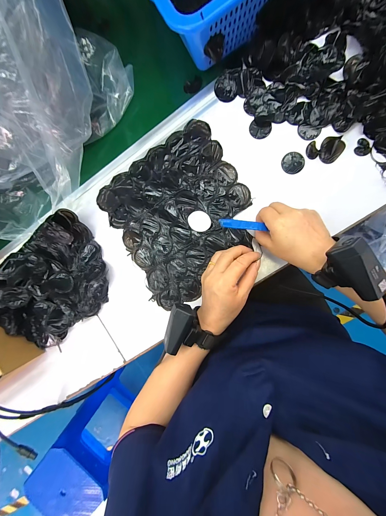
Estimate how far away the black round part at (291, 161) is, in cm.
33.9
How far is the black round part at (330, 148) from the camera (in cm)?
32.3
